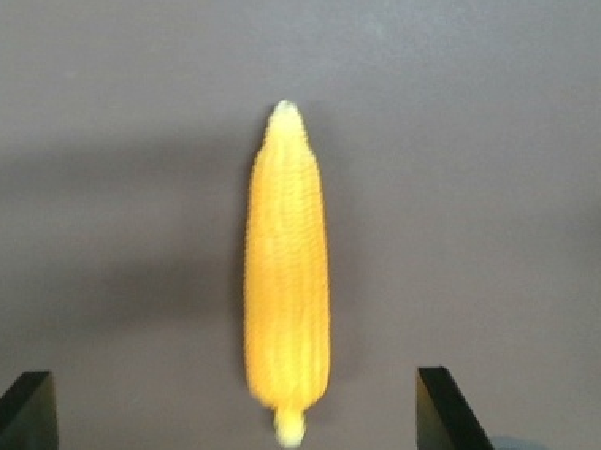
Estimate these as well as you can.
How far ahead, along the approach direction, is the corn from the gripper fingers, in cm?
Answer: roughly 17 cm
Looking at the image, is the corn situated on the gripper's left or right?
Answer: right
